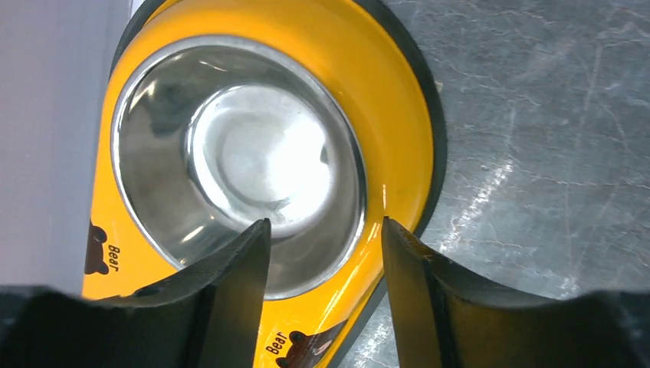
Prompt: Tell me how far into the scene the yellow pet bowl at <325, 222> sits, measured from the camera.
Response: 17.4 cm

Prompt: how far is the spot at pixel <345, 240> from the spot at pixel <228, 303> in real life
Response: 8.5 cm

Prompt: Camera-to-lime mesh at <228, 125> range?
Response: Lime mesh not visible

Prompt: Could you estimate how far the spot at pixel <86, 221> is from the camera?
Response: 26.2 cm

